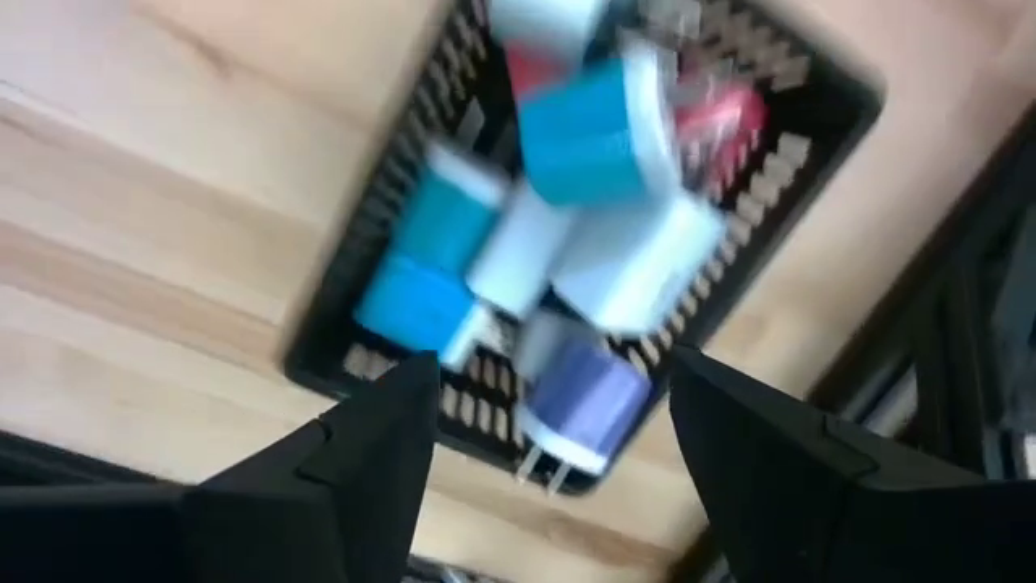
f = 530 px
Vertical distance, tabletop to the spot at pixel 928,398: 1.8 inches
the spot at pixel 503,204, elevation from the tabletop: 1.4 inches
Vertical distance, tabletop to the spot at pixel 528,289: 1.6 inches
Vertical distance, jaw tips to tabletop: 4.0 inches
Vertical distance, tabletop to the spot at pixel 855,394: 0.7 inches
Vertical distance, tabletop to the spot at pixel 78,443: 0.0 inches
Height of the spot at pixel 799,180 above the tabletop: 2.1 inches
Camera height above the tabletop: 7.7 inches
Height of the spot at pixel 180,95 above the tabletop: 0.0 inches
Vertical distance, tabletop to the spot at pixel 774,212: 2.1 inches
